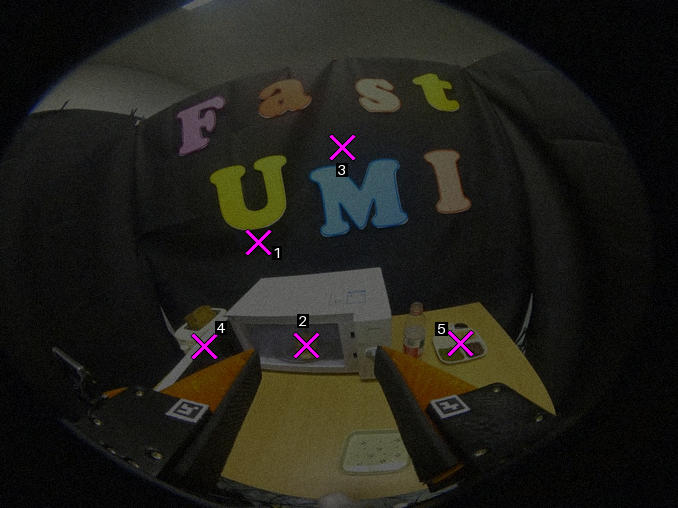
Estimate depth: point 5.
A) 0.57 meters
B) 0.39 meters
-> A
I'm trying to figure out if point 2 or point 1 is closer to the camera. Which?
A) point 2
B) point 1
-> A
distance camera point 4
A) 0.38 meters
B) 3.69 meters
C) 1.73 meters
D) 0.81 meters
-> A
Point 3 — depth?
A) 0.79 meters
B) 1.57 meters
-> A
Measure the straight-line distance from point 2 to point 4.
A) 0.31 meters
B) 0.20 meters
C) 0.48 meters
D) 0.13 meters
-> A
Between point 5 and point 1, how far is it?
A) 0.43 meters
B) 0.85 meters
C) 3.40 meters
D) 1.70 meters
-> B
